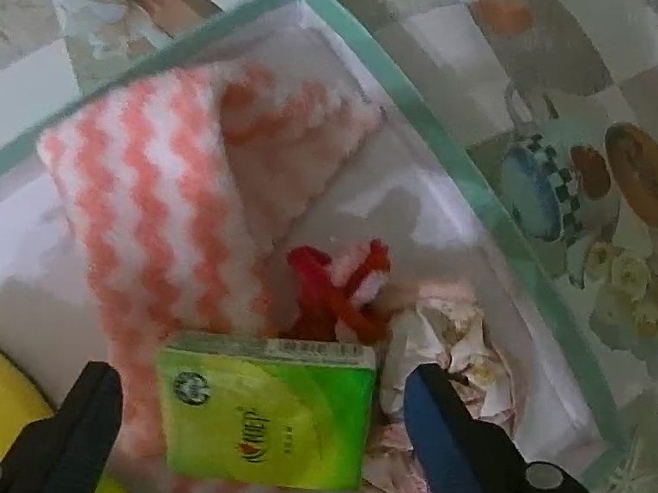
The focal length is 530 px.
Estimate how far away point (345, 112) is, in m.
0.211
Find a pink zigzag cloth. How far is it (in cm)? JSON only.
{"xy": [184, 173], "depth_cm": 15.9}
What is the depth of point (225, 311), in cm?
16.6
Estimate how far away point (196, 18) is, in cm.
24.0
